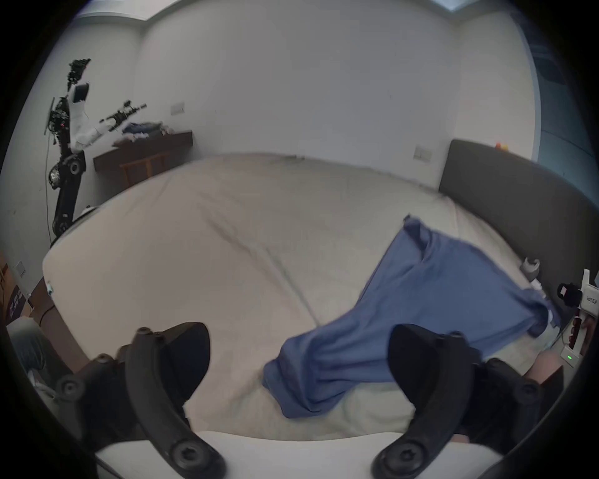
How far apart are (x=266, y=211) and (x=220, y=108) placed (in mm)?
1307

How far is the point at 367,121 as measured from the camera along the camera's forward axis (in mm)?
1082

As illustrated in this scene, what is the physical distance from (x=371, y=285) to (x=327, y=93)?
136.1cm

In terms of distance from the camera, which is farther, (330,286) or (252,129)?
(252,129)

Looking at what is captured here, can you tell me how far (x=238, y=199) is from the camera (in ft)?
1.690

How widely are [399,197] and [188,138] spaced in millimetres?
1674

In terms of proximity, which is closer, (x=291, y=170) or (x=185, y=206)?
(x=185, y=206)

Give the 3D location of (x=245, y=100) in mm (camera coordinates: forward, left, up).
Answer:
(1070, 423, 1081)

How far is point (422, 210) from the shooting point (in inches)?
25.62

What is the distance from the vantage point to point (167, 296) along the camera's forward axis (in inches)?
8.25

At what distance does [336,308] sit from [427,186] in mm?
1566

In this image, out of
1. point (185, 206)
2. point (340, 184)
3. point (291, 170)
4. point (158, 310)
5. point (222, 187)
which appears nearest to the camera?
point (158, 310)

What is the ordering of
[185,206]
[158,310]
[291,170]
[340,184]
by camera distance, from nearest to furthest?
1. [158,310]
2. [185,206]
3. [340,184]
4. [291,170]

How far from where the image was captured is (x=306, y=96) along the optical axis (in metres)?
1.031

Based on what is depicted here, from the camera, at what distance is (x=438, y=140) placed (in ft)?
3.391

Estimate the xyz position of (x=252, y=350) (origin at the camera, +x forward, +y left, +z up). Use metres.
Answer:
(0.174, 0.054, -0.128)

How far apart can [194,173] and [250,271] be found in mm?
785

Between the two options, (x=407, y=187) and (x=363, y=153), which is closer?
(x=407, y=187)

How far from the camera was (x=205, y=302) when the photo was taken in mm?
218

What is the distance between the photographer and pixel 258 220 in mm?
422

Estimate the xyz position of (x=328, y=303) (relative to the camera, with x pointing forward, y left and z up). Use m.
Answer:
(0.241, -0.042, -0.092)

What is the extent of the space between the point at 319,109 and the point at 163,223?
4.146 ft

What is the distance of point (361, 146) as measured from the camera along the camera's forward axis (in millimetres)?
1201
